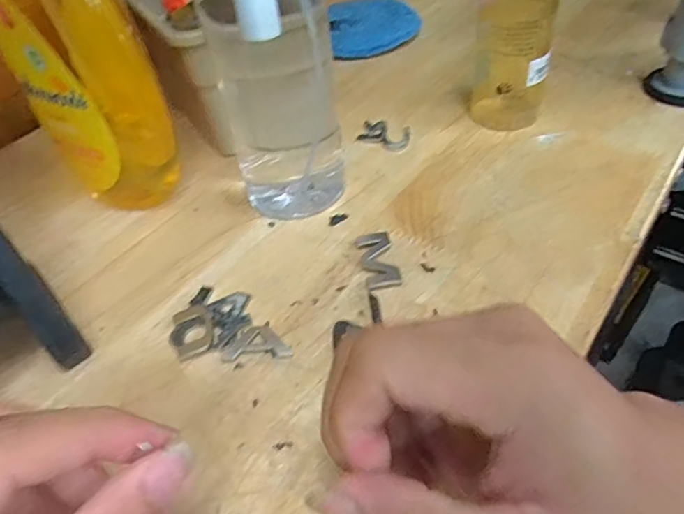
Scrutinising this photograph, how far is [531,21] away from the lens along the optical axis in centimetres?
34.2

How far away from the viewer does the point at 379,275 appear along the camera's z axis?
0.982 feet

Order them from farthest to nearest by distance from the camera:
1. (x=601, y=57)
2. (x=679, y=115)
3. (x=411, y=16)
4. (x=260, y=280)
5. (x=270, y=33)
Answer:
(x=411, y=16) → (x=601, y=57) → (x=679, y=115) → (x=260, y=280) → (x=270, y=33)

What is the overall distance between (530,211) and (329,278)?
0.432ft

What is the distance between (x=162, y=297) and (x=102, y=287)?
0.04 m

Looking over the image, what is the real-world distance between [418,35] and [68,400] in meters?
0.44

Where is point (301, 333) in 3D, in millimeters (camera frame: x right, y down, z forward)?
(-21, 40, 278)

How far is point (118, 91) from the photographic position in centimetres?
34.8

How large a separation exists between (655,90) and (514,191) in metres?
0.17

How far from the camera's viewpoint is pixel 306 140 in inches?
12.20

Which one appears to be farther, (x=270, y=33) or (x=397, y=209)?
(x=397, y=209)

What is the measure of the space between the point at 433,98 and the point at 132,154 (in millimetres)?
237

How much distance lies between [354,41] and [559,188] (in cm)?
25.6

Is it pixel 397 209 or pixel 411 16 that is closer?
pixel 397 209

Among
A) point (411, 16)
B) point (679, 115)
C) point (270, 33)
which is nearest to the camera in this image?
point (270, 33)

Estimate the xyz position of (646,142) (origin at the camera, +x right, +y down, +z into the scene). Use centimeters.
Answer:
(20.5, -7.7, 35.9)

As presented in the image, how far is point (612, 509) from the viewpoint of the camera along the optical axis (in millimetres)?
147

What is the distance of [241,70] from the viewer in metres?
0.29

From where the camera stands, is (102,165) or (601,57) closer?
(102,165)

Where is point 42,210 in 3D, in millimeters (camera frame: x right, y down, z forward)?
(-209, -32, 374)

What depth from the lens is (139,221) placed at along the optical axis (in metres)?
0.36

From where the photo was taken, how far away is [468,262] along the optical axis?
300 millimetres

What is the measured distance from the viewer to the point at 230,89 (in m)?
0.29
